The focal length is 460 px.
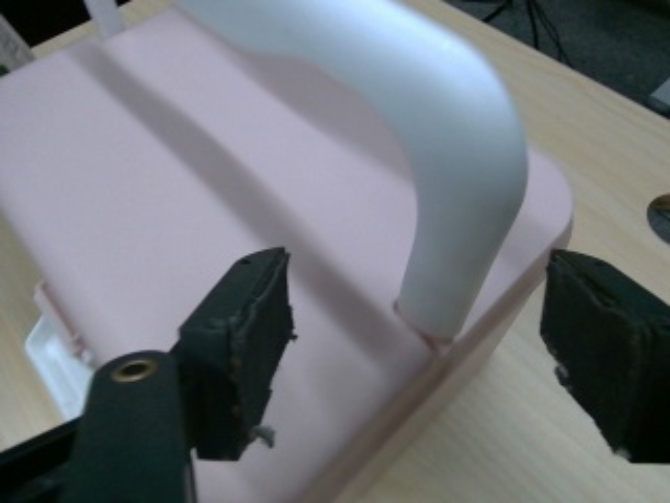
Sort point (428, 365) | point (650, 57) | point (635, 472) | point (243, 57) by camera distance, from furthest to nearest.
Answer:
1. point (650, 57)
2. point (635, 472)
3. point (243, 57)
4. point (428, 365)

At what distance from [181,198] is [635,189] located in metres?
0.315

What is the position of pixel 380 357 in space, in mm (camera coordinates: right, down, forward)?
(13, 29, 126)

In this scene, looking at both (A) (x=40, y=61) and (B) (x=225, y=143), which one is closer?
(B) (x=225, y=143)

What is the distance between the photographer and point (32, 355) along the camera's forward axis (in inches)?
11.72

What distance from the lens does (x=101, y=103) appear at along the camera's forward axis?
185 millimetres

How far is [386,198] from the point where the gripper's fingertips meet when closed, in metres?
0.046

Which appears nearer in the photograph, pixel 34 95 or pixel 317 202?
pixel 317 202

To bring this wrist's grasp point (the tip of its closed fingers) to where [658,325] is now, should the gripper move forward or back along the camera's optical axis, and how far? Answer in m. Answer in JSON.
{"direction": "back", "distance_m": 0.049}

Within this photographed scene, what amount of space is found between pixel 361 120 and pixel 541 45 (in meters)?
1.447

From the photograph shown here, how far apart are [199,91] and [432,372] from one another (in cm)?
13.7

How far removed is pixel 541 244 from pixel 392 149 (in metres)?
0.060

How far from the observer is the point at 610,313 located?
0.070 metres

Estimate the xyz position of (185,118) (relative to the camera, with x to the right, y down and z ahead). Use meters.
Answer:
(-0.056, -0.050, 0.176)

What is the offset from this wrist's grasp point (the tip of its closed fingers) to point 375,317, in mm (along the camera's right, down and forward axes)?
(-7, 13, 20)

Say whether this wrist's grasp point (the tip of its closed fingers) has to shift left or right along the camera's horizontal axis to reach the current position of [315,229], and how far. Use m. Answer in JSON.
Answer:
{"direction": "left", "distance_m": 0.025}

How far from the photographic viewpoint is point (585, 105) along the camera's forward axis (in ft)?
1.187

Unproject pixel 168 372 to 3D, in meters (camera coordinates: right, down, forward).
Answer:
(-0.023, 0.016, 0.064)

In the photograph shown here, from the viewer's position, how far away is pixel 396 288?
13.5 centimetres

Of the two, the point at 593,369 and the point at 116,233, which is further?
the point at 116,233

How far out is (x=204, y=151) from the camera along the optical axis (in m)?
0.167

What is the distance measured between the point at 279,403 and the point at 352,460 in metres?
0.029

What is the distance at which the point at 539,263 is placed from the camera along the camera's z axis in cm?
14.5

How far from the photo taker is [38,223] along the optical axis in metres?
0.159

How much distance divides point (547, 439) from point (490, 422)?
3.1 cm

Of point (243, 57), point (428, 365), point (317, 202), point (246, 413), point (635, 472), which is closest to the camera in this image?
point (246, 413)

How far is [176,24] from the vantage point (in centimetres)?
20.6
